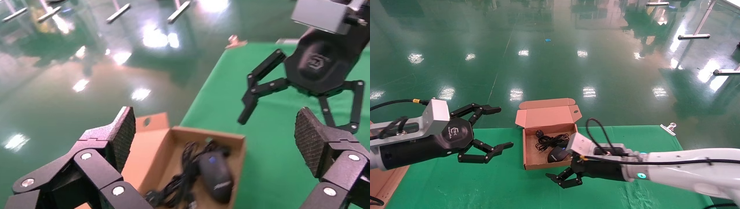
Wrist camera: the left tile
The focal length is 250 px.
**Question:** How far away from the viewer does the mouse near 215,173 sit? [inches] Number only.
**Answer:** 19.3

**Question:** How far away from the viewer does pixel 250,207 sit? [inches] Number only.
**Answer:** 18.7

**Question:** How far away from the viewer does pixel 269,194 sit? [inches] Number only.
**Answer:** 19.0

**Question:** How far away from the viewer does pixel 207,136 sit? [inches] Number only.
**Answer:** 22.5

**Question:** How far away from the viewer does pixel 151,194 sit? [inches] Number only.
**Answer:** 20.3

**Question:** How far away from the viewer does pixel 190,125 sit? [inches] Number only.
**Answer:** 26.1

